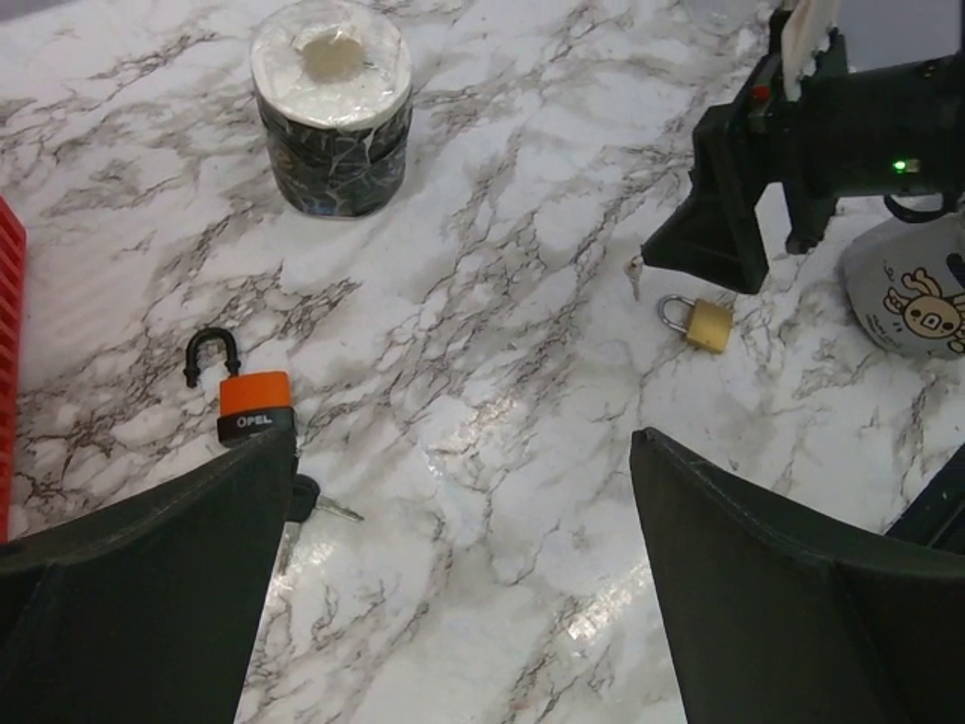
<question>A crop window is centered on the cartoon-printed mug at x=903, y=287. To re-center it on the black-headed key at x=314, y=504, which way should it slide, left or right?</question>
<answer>left</answer>
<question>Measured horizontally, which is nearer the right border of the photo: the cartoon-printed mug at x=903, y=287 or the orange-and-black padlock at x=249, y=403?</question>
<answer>the cartoon-printed mug</answer>
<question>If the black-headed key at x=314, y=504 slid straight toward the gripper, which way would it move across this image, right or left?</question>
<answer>right</answer>
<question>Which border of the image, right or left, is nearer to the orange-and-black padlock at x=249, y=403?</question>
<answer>left</answer>
